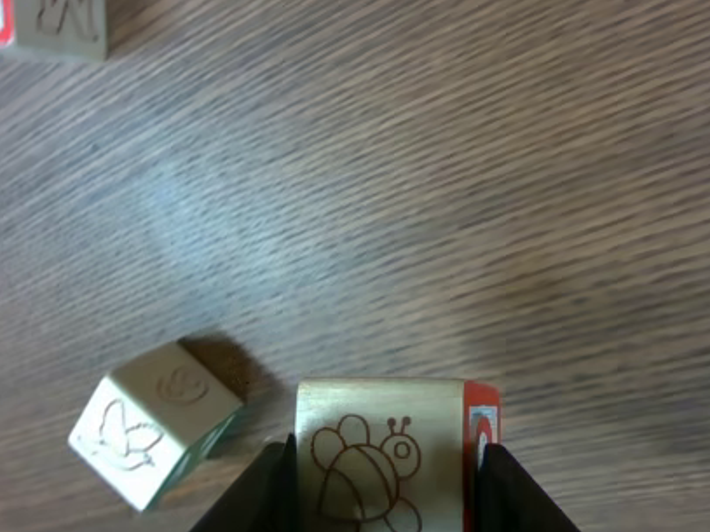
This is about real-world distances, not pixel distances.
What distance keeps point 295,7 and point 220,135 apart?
0.040 meters

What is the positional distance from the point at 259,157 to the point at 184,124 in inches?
1.00

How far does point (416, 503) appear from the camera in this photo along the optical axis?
87mm

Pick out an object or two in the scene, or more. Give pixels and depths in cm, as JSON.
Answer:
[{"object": "bee-marked cube", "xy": [372, 463], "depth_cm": 9.0}]

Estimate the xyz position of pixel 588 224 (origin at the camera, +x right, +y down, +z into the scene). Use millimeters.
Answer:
(55, -10, 130)

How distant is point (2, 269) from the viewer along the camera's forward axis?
20.1 cm

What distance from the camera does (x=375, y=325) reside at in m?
0.155

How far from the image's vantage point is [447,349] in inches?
5.86

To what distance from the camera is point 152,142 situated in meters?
0.169

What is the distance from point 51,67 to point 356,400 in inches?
5.88

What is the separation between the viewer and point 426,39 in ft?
0.443

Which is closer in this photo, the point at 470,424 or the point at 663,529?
the point at 470,424

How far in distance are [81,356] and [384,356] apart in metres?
0.108

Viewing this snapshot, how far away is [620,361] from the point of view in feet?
0.438

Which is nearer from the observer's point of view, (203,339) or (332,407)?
(332,407)

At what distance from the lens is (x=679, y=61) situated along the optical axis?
0.117 m

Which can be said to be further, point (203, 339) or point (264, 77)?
point (203, 339)

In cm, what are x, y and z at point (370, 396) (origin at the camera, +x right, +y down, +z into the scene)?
(0.3, 2.1, 9.3)
